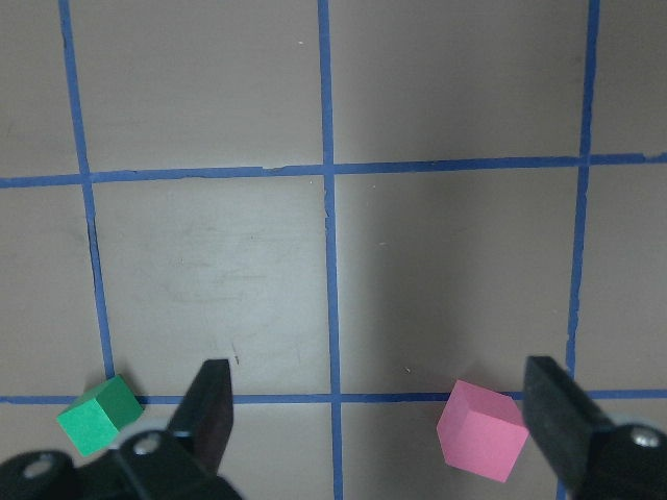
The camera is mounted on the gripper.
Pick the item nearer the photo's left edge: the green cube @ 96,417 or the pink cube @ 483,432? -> The green cube
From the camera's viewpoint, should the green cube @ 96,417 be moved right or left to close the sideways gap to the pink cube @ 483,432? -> Right
